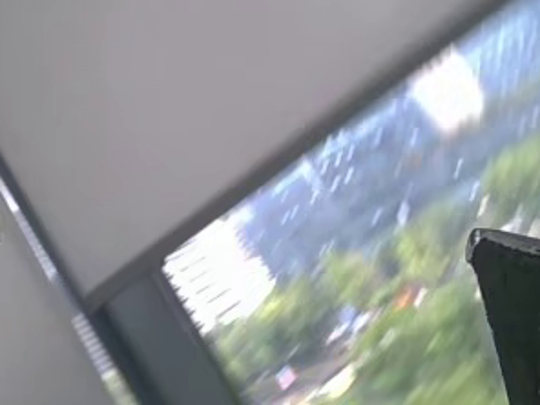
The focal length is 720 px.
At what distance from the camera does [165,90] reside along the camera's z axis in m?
0.912

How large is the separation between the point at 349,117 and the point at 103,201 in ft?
1.151

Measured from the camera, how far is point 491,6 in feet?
2.602

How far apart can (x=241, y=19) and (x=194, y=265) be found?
0.328 meters

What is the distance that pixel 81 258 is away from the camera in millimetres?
979

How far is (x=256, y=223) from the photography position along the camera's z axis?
926 mm

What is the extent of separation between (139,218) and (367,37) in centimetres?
37.3

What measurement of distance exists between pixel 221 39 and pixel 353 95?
0.177 metres

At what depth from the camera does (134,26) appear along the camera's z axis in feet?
2.984

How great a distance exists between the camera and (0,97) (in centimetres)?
98.1

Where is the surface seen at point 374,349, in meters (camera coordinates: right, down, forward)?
(0.128, 0.184, 0.905)

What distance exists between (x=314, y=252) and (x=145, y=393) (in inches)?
12.92

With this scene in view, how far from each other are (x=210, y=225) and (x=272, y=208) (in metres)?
0.086

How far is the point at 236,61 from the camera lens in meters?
0.882

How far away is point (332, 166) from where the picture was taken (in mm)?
883

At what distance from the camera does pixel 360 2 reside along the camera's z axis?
0.828 metres

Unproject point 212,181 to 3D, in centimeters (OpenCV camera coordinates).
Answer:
(-7.6, -2.6, 91.6)

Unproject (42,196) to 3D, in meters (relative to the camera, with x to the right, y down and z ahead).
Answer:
(-0.323, -0.009, 0.983)
